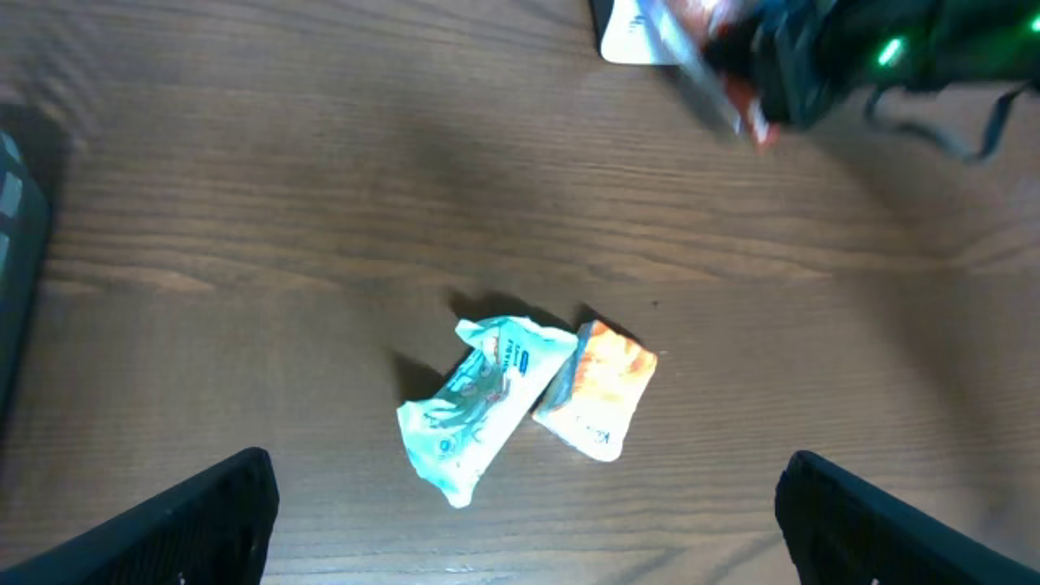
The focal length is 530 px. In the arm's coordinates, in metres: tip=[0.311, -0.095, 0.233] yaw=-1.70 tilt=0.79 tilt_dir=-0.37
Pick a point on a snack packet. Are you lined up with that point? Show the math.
Snack packet: at (457, 424)
Where the gripper would land if it went straight down: (433, 463)
Error right in the picture: about 0.012 m
Error up in the picture: about 0.021 m
Picture right, in the arm's axes = (cos(yaw), sin(yaw)) = (cos(-1.70), sin(-1.70)) = (-0.129, -0.992)
Picture up, in the arm's axes = (-sin(yaw), cos(yaw)) = (0.992, -0.129)
Move = error right * picture right + error up * picture up = 0.012 * (-0.129, -0.992) + 0.021 * (0.992, -0.129) = (0.019, -0.015) m
Target = tip + move = (0.311, -0.095) + (0.019, -0.015) = (0.330, -0.110) m
Length of the move = sqrt(0.019^2 + (-0.015)^2) = 0.024 m
Lined up (within 0.02 m)? 0.024 >= 0.02, so no
